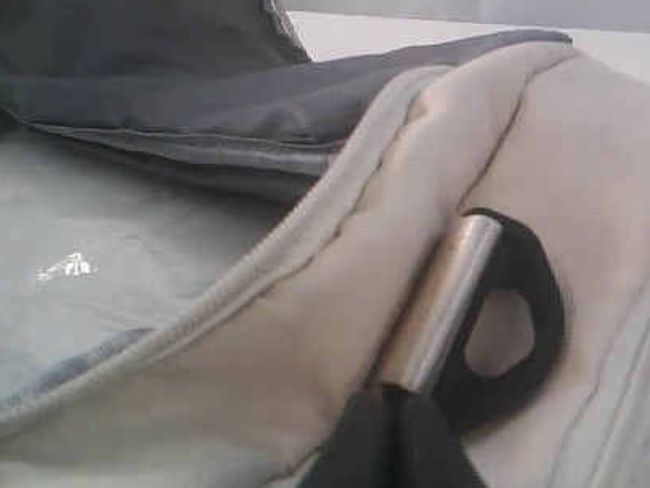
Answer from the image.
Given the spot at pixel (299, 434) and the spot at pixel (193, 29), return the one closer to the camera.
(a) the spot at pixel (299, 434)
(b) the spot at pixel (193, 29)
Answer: (a)
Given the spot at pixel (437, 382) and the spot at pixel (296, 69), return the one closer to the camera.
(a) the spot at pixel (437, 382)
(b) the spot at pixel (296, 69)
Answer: (a)
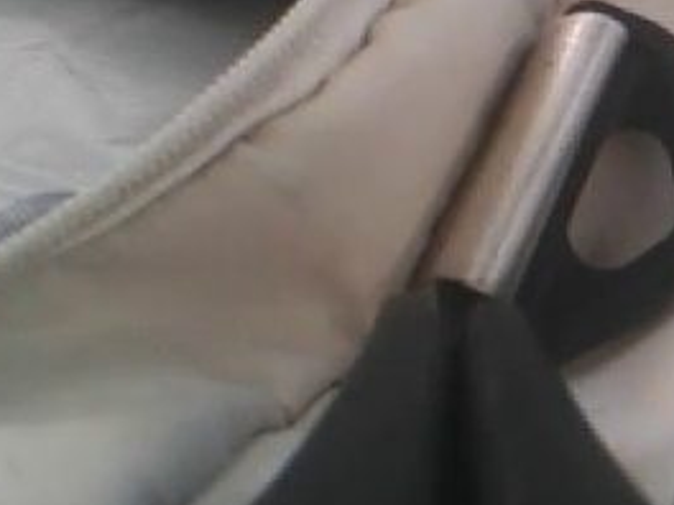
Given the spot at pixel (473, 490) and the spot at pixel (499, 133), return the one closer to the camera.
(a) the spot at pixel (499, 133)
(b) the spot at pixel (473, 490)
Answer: (b)
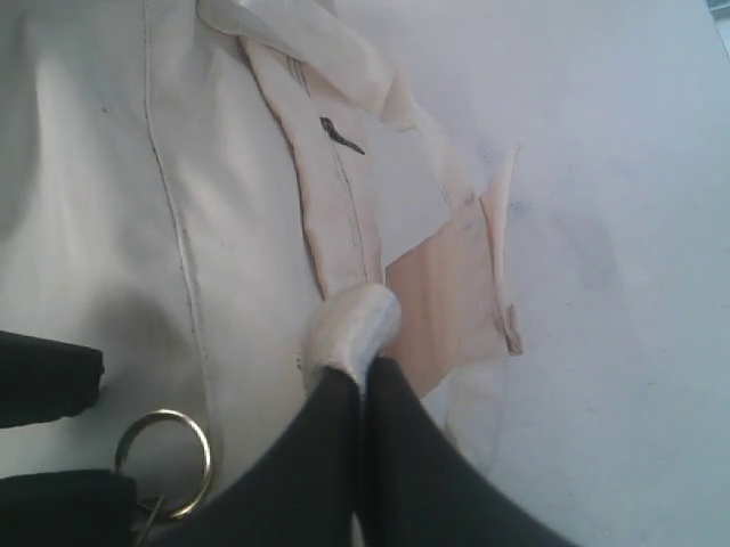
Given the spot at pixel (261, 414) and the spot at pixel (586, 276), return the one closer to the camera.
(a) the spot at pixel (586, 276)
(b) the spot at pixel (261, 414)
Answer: (b)
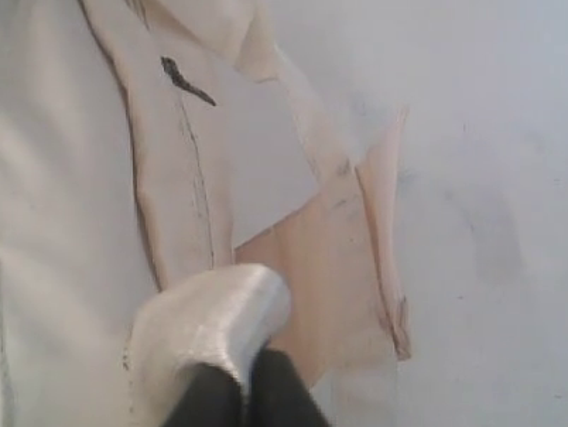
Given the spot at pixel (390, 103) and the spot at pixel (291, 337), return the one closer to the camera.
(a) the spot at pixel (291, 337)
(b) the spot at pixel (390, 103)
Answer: (a)
